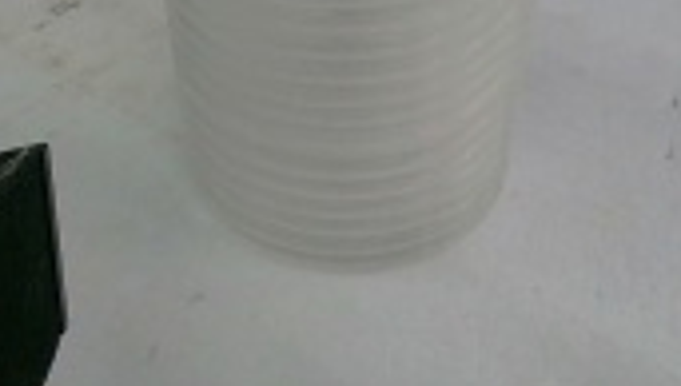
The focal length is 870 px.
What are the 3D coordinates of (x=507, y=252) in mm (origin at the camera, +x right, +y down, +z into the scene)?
(33, 12, 176)

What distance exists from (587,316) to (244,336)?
2.50 inches

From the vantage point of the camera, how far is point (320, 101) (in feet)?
0.48

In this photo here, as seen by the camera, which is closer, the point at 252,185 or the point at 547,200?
the point at 252,185

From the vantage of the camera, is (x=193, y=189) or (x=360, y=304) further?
(x=193, y=189)

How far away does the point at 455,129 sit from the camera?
15.8cm

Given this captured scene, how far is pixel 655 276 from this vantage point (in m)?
0.17

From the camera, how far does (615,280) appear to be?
171mm

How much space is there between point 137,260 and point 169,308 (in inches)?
0.56

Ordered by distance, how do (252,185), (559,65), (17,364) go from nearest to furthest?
1. (17,364)
2. (252,185)
3. (559,65)

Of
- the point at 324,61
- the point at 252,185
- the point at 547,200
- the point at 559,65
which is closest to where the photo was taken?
the point at 324,61

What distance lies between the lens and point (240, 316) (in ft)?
0.54

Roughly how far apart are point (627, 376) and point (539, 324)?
0.02 m

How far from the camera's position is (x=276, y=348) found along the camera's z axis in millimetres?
159

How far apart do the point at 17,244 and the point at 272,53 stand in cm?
6.5

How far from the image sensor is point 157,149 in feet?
0.65

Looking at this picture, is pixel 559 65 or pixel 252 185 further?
pixel 559 65

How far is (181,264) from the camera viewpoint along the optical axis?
0.17m

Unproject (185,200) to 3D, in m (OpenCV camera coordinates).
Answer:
(-0.034, 0.002, 0.185)

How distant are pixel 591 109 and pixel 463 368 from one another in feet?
0.26

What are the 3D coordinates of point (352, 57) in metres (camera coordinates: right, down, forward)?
(0.002, -0.022, 0.141)

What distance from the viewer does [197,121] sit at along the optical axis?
167 mm

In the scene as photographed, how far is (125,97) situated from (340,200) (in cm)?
7.7
